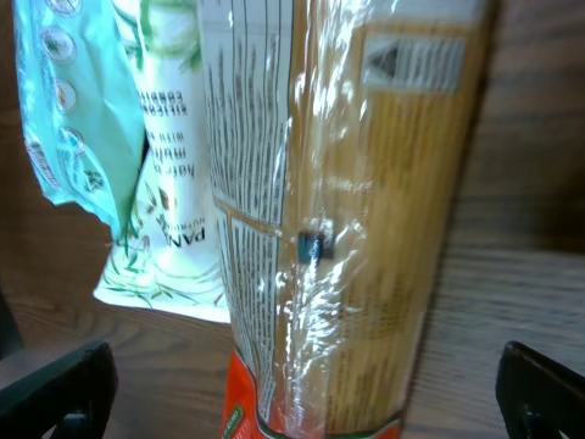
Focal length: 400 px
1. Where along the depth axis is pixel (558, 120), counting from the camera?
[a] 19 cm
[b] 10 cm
[b] 10 cm
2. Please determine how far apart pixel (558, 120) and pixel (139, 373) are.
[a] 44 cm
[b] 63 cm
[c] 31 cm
[c] 31 cm
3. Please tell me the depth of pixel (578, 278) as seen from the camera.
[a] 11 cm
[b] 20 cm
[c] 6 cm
[a] 11 cm
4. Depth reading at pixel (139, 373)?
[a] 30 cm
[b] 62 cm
[a] 30 cm
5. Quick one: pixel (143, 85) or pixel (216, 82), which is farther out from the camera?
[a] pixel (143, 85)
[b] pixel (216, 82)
[a] pixel (143, 85)
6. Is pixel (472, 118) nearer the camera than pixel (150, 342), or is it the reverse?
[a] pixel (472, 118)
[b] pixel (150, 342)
[a] pixel (472, 118)
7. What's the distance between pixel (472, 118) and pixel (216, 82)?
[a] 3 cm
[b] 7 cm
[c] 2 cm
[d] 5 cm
[b] 7 cm
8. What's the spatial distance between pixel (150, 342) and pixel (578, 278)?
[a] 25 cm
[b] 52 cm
[a] 25 cm
